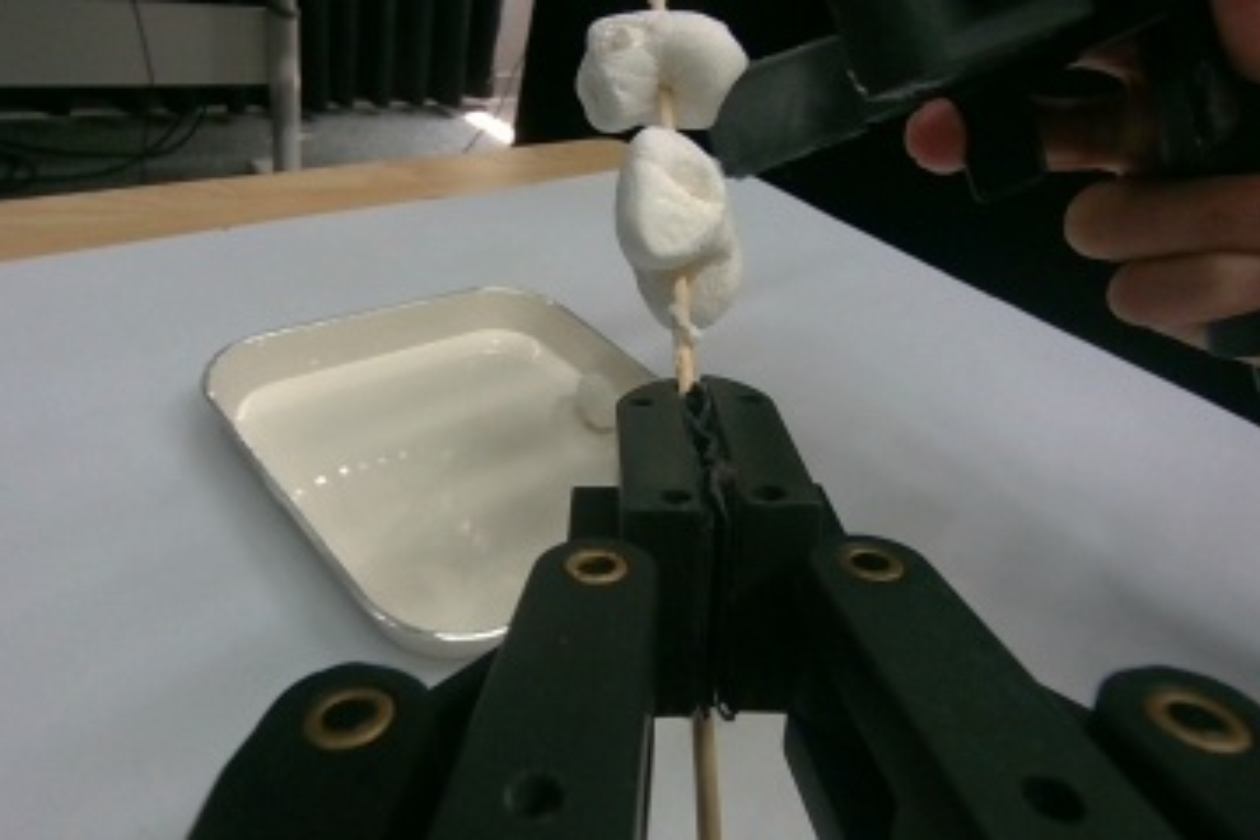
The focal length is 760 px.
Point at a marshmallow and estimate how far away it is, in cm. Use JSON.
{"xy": [670, 183], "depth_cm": 9.5}
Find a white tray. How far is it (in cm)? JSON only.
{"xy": [418, 439], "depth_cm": 27.5}
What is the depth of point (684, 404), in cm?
10.2
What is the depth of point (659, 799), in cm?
19.2
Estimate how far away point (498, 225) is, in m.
0.433
